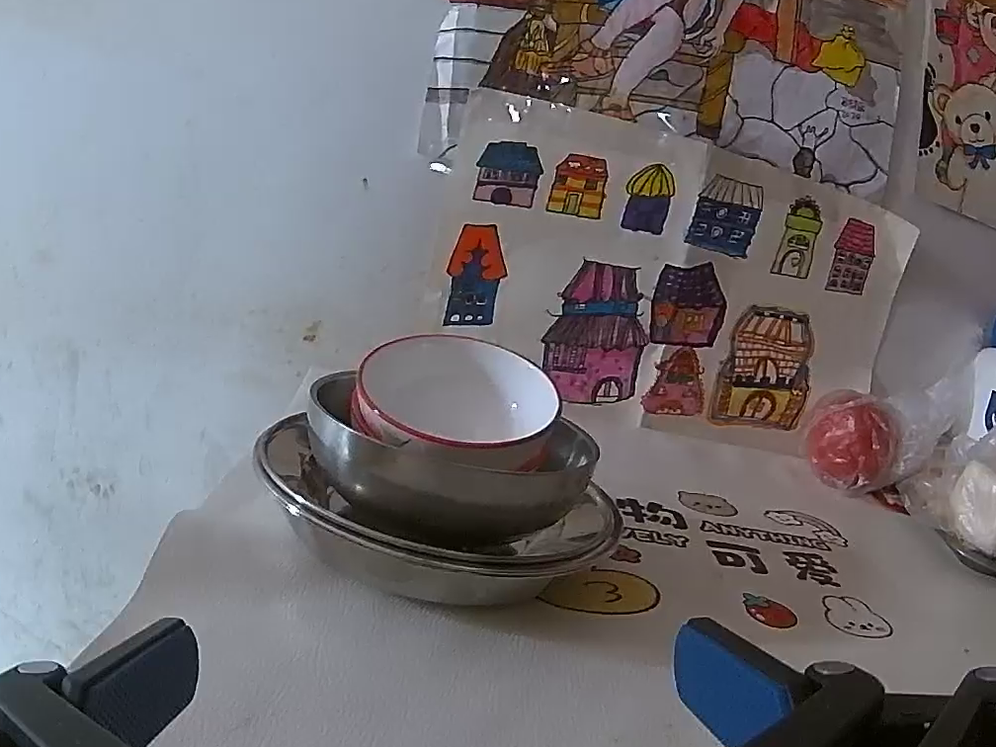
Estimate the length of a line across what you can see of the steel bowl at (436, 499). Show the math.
True size ≈ 11.1 cm
Edges: (311, 440), (581, 498)
Size in pixels = √((581 − 311)² + (498 − 440)²) = 276 px
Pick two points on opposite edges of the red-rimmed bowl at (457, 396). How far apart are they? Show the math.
True size ≈ 8.5 cm
Edges: (357, 370), (552, 425)
Size in pixels = √((552 − 357)² + (425 − 370)²) = 203 px
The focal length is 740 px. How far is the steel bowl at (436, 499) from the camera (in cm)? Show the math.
Depth = focal length × true size ÷ size in pixels = 740 × 11.1 ÷ 276 = 29.8 cm
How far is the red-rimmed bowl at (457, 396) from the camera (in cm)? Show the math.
Depth = focal length × true size ÷ size in pixels = 740 × 8.5 ÷ 203 = 31.0 cm
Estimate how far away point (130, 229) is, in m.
0.554
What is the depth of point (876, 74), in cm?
45.4
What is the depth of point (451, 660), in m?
0.256
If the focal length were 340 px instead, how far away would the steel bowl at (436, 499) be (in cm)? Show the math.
Depth = focal length × true size ÷ size in pixels = 340 × 11.1 ÷ 276 = 13.7 cm
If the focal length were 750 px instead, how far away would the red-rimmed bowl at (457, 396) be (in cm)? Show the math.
Depth = focal length × true size ÷ size in pixels = 750 × 8.5 ÷ 203 = 31.4 cm
